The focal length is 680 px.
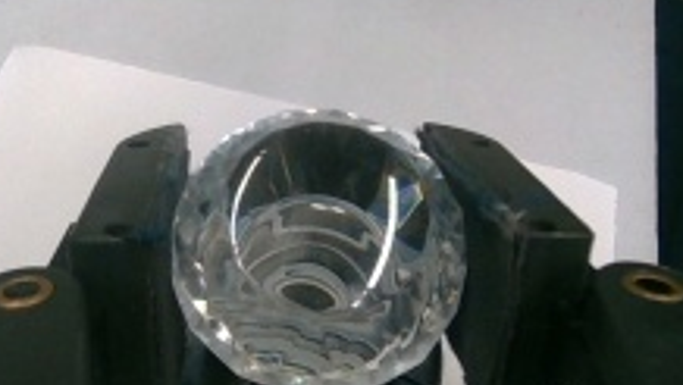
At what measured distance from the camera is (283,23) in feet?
0.57

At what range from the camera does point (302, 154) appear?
109 mm

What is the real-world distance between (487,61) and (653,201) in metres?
0.05

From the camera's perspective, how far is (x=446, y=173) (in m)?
0.10

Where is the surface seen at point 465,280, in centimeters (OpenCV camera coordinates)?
(1.7, 1.2, 9.5)

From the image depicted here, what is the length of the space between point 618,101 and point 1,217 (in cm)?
14.7

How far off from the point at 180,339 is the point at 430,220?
3.8 cm

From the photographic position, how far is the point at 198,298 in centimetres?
8.7

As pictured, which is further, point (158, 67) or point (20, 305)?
point (158, 67)

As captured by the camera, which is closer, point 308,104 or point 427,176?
point 427,176

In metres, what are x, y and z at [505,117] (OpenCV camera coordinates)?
(0.039, -0.018, 0.168)

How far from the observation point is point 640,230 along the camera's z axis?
0.520 feet

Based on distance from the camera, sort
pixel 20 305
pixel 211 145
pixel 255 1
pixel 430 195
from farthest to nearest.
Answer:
pixel 255 1, pixel 211 145, pixel 430 195, pixel 20 305

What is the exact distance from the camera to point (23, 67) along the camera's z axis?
156 mm

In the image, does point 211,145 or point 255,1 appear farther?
point 255,1

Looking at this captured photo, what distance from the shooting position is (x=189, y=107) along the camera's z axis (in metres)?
0.16

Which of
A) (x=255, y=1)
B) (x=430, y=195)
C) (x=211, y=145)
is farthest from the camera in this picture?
(x=255, y=1)

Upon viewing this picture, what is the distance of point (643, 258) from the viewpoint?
155mm

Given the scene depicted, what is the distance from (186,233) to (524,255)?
44 millimetres

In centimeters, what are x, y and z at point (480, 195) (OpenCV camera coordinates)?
(1.8, 0.1, 9.2)

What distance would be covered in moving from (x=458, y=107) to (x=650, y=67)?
53mm

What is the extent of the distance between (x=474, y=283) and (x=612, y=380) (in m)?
0.03

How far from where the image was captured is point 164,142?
104 millimetres
